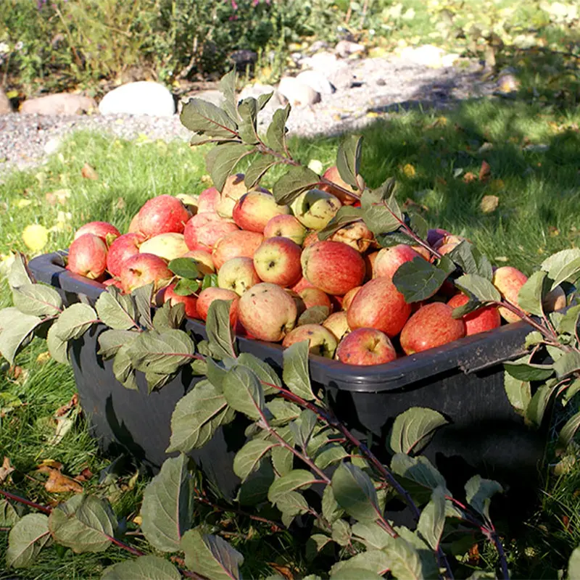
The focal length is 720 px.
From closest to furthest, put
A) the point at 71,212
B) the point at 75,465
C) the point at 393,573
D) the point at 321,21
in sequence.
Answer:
1. the point at 393,573
2. the point at 75,465
3. the point at 71,212
4. the point at 321,21

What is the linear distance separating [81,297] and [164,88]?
4.75 metres

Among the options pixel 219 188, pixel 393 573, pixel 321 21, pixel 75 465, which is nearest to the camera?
pixel 393 573

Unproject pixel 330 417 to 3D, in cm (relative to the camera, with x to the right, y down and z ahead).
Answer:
(8, 26, 148)

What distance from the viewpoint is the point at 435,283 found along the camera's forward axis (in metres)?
1.58

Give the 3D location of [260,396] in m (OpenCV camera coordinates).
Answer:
(-0.05, 0.20, 1.32)

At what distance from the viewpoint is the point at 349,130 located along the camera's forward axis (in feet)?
17.0

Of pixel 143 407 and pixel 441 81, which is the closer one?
pixel 143 407

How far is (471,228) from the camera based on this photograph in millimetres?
3545

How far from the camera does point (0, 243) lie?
3.58 meters

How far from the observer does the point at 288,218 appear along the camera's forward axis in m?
2.05

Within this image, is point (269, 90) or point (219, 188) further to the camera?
point (269, 90)

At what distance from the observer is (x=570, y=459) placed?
197 cm

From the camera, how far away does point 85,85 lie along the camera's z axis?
7.01 metres

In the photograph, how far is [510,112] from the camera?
17.7ft

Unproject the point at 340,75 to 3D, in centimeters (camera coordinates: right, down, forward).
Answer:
(54, -231, 780)

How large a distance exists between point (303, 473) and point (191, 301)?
28.9 inches

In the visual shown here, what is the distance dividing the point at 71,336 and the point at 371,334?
2.71 feet

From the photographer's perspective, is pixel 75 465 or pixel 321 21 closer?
pixel 75 465

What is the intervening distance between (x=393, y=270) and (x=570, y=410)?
89 centimetres

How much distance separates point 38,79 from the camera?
705 centimetres

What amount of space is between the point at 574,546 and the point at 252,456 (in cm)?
86

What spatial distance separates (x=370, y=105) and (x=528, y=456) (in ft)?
16.7
